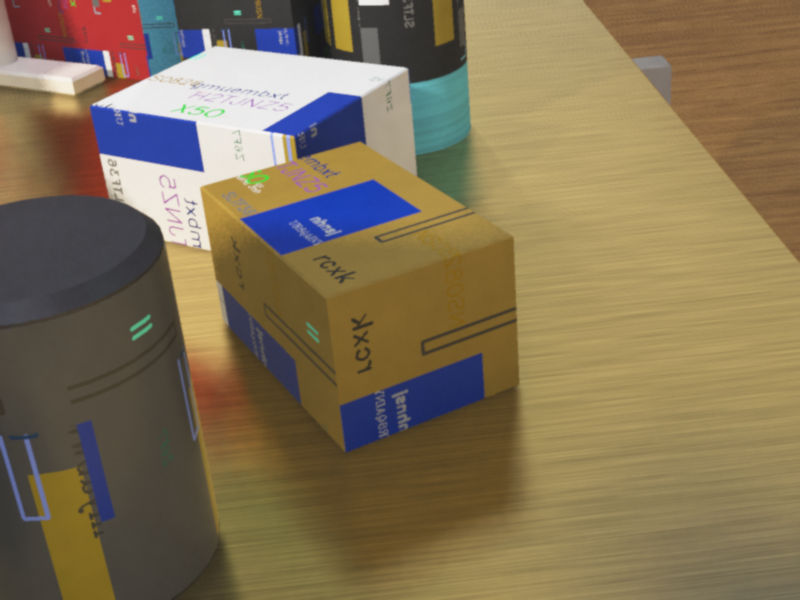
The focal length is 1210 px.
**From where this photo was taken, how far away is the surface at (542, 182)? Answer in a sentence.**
The camera depth at the surface at (542, 182) is 606 millimetres.

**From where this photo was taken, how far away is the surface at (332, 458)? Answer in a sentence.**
The camera depth at the surface at (332, 458) is 416 millimetres.

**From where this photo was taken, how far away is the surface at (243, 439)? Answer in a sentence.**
The camera depth at the surface at (243, 439) is 431 millimetres.

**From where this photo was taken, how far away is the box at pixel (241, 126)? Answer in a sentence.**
The camera depth at the box at pixel (241, 126) is 523 millimetres.

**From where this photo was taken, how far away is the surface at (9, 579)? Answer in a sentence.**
The camera depth at the surface at (9, 579) is 340 millimetres.

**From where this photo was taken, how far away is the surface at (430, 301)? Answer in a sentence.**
The camera depth at the surface at (430, 301) is 410 millimetres.

